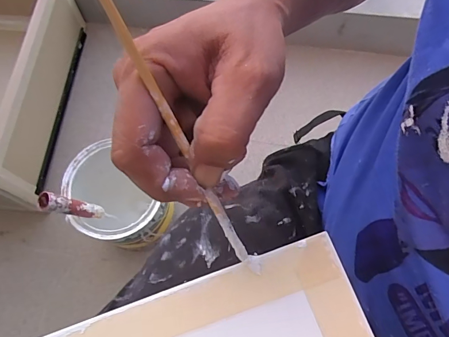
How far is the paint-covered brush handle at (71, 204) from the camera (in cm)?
54.1
